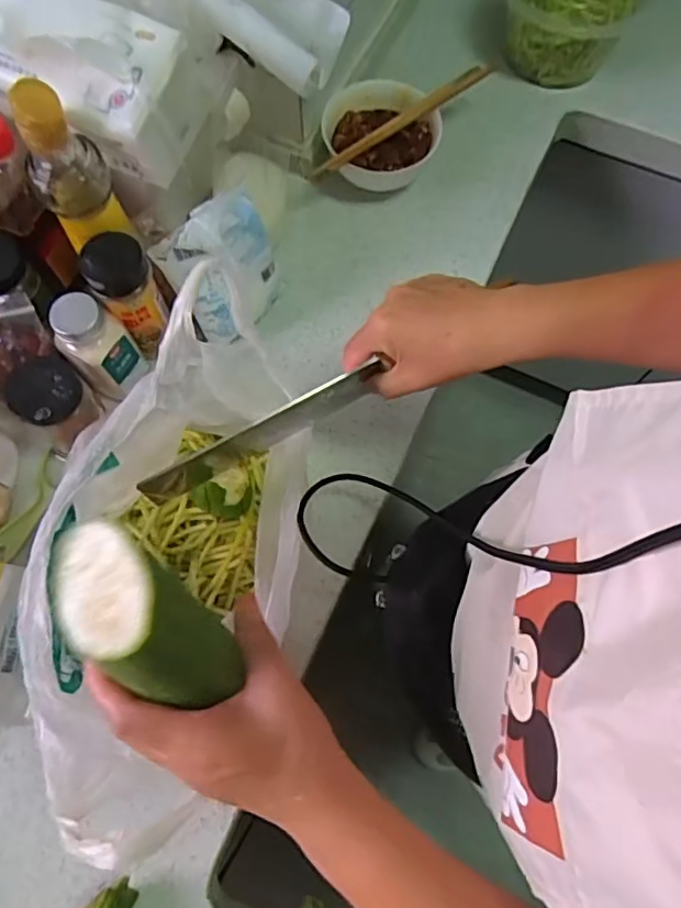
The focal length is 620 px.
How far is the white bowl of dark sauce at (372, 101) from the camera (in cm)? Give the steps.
Endpoints: (320, 134), (442, 134)
True size ≈ 13.3 cm
Apparent size = 442 - 320 = 122 px
Depth = focal length × true size / apparent size = 620 × 13.3 / 122 = 67.6 cm
